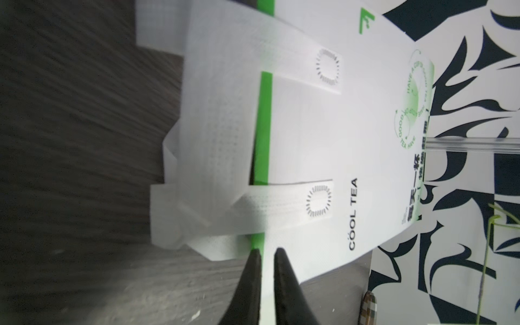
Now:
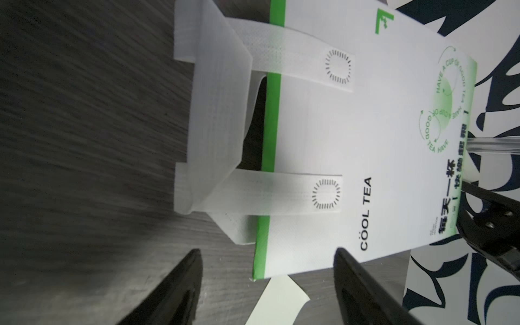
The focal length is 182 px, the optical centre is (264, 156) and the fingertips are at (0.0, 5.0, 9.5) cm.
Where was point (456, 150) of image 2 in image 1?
[420, 145]
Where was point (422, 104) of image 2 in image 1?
[396, 104]
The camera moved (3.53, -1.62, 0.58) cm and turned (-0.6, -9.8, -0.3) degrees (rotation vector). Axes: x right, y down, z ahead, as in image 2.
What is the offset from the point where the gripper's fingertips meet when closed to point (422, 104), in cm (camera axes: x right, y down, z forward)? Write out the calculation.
In image 1: (396, 104)
Lens distortion: small
With the camera's turn undone = (396, 104) rotated by (0.6, 9.8, 0.3) degrees = (452, 94)
Parallax in x = 452 - 422 = 30 px
Pixels from centre = 452 - 264 = 188 px
Depth = (focal length * move right - pixels from centre * move ahead) / parallax = (182 * 3.53 - 188 * 0.58) / 30 = (642.46 - 109.04) / 30 = 533.42 / 30 = 17.8 cm
Right of the camera ~ 15.4 cm
Down from the camera ~ -4.7 cm
Offset = (right, down, depth) - fingertips = (15.4, -4.7, 17.8) - (0.0, 5.0, 9.5) = (15.4, -9.7, 8.3) cm
Is that point where the fingertips would close? no
